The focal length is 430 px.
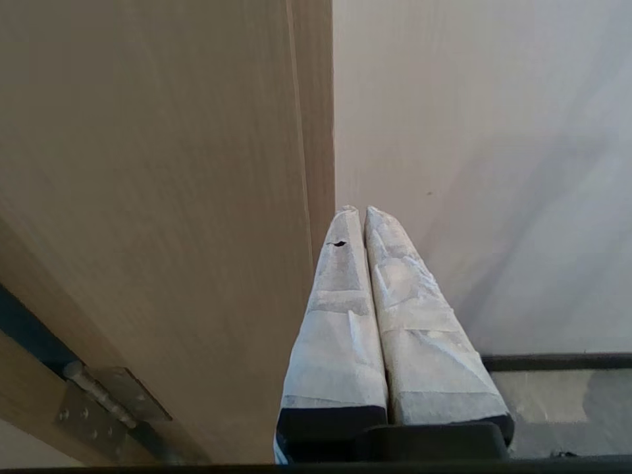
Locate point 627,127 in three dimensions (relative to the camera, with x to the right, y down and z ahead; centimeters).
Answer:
(28.8, -10.1, 39.0)

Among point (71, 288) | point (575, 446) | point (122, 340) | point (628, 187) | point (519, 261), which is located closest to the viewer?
point (71, 288)

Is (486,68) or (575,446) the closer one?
(486,68)

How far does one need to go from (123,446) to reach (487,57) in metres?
0.550

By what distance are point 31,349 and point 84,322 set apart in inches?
1.84

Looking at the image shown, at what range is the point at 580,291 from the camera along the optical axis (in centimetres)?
59.2

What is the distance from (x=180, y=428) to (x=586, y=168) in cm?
54.6

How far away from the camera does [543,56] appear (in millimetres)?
340

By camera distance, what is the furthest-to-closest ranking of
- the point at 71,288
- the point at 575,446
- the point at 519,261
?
the point at 575,446, the point at 519,261, the point at 71,288

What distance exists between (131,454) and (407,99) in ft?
1.664

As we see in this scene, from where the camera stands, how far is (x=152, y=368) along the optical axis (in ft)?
1.332

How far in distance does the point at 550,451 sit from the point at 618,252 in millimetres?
368

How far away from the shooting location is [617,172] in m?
0.430

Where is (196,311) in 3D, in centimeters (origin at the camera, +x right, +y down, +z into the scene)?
(-9.1, 5.7, 32.8)

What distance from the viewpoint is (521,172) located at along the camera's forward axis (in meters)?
0.430

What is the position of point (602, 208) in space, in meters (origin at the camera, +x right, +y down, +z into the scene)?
(0.317, -0.032, 0.468)

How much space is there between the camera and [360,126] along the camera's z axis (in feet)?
1.270

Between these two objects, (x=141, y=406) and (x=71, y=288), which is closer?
(x=71, y=288)

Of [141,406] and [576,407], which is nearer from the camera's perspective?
[141,406]

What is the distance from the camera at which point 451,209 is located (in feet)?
1.535

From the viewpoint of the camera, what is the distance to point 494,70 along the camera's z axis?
0.348 metres

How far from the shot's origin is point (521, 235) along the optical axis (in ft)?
1.645

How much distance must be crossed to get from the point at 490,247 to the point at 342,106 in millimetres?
271
